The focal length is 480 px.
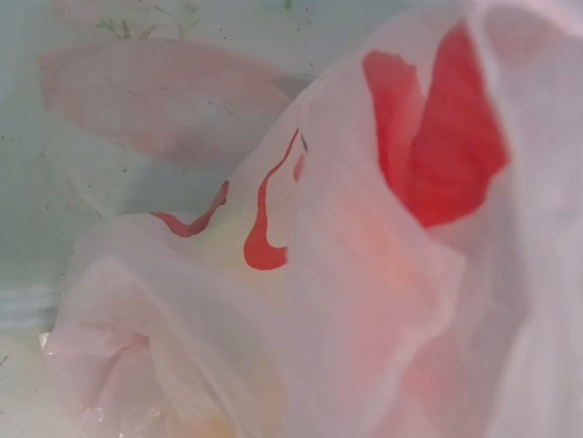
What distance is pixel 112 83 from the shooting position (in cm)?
31.1

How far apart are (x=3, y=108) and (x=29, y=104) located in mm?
12

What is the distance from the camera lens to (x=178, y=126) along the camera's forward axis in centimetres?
31.0

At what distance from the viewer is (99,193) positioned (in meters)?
0.292

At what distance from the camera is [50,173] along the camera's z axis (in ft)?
0.957

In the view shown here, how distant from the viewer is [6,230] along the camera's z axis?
0.280 metres

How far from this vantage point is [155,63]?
319 millimetres

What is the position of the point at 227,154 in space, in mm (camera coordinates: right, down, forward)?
(-36, -34, 310)

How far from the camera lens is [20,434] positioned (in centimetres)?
25.3

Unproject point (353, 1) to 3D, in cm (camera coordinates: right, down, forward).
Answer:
(4.6, -14.0, 35.9)

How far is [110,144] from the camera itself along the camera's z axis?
30.0 centimetres

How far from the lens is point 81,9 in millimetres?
322

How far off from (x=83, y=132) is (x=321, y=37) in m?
0.158

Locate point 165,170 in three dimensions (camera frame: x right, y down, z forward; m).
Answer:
(-0.070, -0.023, 0.301)
